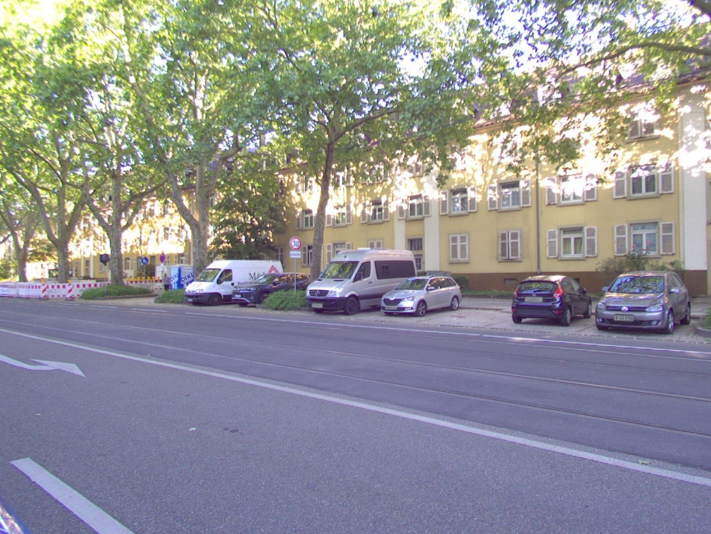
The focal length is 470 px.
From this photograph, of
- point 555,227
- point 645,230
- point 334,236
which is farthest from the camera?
point 334,236

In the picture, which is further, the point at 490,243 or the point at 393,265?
the point at 490,243

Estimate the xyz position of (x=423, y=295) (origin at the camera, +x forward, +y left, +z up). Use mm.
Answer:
(17712, -2561, -1033)

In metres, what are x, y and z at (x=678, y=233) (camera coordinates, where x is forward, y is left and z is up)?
(22.65, -15.64, 1.60)

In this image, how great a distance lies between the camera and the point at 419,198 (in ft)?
107

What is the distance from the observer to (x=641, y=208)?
23628 millimetres

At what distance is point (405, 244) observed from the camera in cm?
3260

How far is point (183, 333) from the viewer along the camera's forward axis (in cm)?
1230

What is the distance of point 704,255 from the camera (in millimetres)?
21841

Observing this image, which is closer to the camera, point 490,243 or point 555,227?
point 555,227

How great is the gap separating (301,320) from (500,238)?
16388 mm

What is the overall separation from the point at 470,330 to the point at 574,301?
380 cm

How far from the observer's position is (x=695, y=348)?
9.04m

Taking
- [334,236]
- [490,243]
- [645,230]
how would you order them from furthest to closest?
[334,236], [490,243], [645,230]

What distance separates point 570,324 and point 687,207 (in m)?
13.4

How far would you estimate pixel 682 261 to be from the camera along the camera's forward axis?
22512 mm

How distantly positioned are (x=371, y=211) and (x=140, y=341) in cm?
2564

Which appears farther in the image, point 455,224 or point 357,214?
point 357,214

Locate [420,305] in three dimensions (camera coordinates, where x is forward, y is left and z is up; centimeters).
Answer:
(1747, -240, -138)

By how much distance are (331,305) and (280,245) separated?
23.9 meters

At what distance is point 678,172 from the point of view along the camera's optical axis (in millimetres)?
22634

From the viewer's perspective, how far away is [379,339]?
10.5m

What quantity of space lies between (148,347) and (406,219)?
80.2ft
